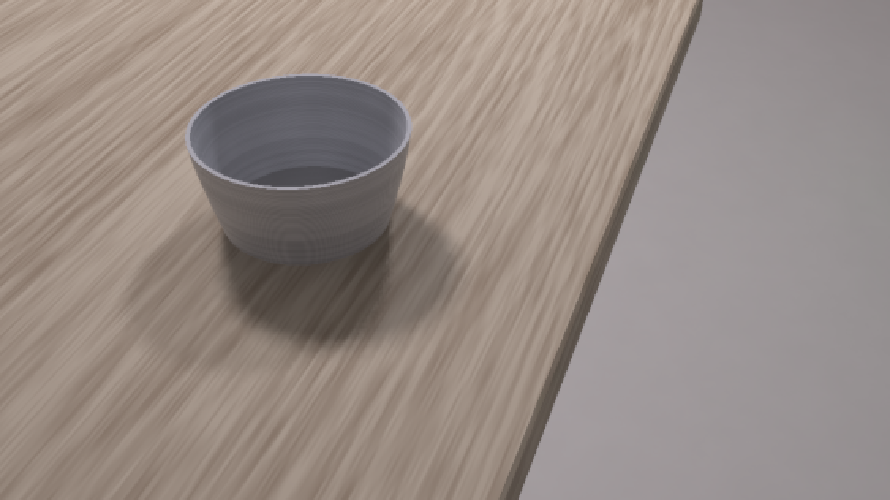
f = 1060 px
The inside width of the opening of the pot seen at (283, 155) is 4.3 inches.
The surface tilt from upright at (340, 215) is 13°.
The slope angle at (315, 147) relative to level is 75°.
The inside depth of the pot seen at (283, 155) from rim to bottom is 2.0 inches.
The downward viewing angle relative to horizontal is 37°.
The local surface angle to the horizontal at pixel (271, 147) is 75°.
